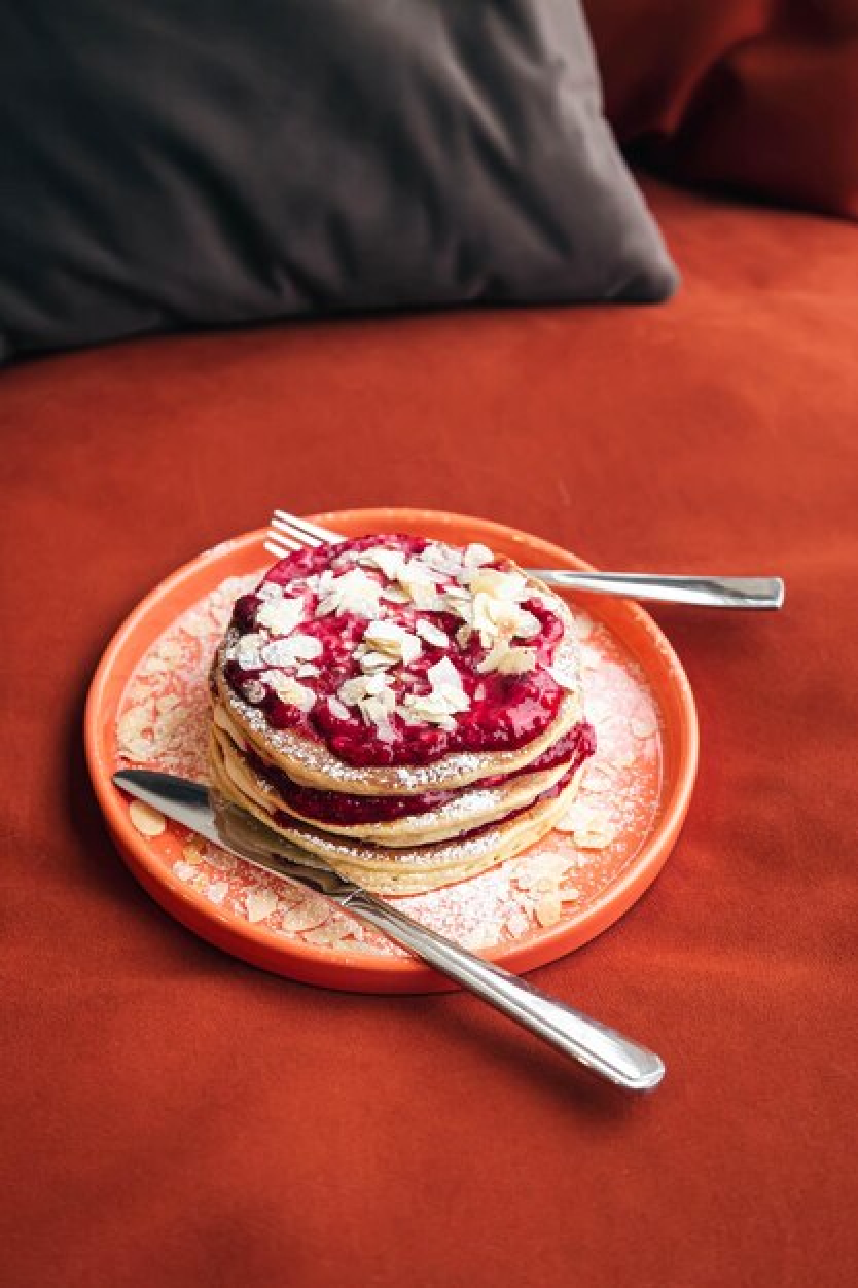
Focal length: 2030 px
What length does the metal fork seen at (583, 581) have?
7.9in

depth from camera for the orange ceramic plate seen at (468, 910)
26.9in

Not the length, the width: how wide is the orange ceramic plate seen at (468, 910)?
8.2in

How far is the metal fork seen at (583, 581) from where the picture was taken?
30.9in

